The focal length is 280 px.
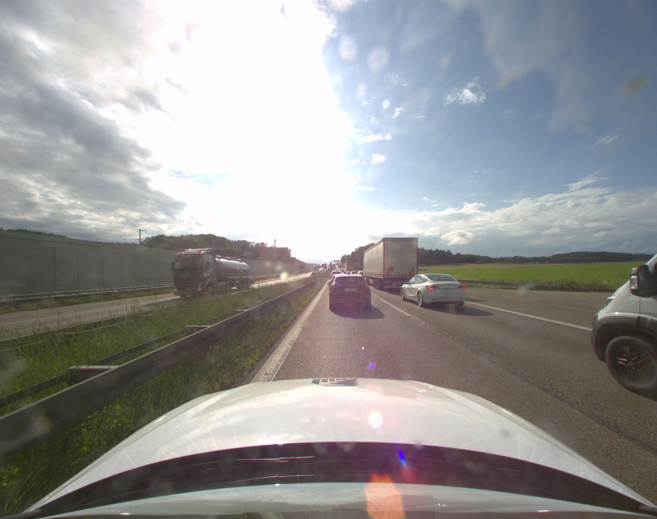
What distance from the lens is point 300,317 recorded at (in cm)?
955

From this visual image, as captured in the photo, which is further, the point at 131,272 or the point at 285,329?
the point at 131,272

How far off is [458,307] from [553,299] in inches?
260

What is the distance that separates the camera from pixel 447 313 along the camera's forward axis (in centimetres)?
991

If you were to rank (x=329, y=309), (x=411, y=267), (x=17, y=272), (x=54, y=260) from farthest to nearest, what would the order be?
(x=54, y=260) > (x=17, y=272) > (x=411, y=267) > (x=329, y=309)

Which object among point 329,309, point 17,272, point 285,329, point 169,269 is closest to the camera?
point 285,329

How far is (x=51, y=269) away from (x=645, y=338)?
1396 inches

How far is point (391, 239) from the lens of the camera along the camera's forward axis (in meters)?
21.0

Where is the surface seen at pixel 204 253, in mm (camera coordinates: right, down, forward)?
(-10234, -457, 23535)

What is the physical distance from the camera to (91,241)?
29184 mm

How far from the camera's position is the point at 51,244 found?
25.2 m

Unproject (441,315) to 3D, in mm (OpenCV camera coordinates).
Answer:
(3884, 1907, 9535)

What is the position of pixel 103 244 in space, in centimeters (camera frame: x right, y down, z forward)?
(-2423, -152, 3071)

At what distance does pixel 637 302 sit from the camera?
11.1 feet

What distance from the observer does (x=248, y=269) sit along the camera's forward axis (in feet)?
111

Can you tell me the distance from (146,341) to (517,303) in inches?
555

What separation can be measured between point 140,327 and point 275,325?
12.0 ft

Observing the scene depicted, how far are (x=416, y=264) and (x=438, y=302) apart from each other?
935 cm

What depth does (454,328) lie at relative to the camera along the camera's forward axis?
7324 mm

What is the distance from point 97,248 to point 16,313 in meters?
16.5

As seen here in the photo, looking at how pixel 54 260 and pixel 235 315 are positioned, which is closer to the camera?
pixel 235 315

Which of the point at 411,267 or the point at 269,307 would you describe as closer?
the point at 269,307

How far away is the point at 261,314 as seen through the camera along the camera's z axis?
7348 mm
